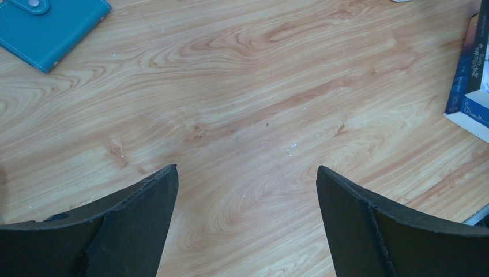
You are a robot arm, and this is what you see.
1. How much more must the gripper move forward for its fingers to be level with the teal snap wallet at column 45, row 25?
Around 17.6 centimeters forward.
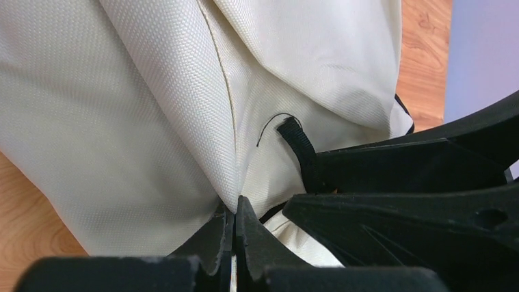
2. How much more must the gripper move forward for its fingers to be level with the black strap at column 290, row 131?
Around 3.1 centimeters forward.
